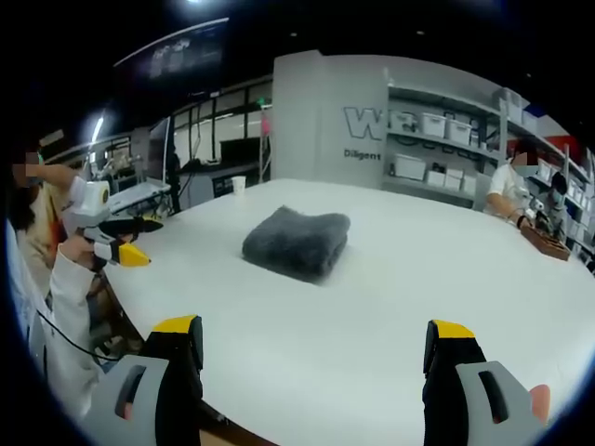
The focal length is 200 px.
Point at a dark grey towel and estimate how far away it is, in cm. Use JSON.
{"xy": [300, 246], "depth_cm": 35.5}
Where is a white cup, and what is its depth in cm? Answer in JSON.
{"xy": [238, 181], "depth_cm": 88.5}
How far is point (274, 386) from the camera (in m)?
0.164
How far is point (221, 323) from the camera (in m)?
0.242
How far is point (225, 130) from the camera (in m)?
3.639
